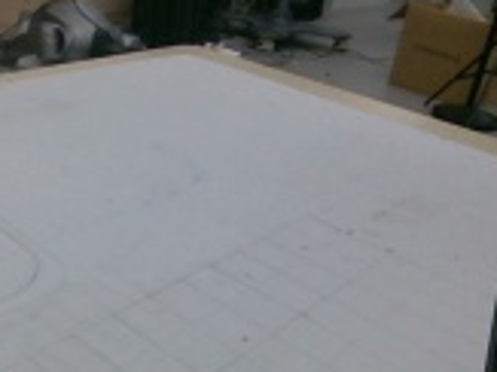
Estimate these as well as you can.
Input: Let me know the depth of the white gridded mat at x=199, y=337.
Output: 24.5 centimeters.
Input: camera to the surface at x=202, y=117 distance pls
Output: 47.1 centimeters.
Input: Tell which is farther away: the surface at x=446, y=53 or the surface at x=263, y=276.
Output: The surface at x=446, y=53.
Input: How far is the surface at x=263, y=276 from the white gridded mat at x=199, y=337?
Output: 5.6 centimeters.
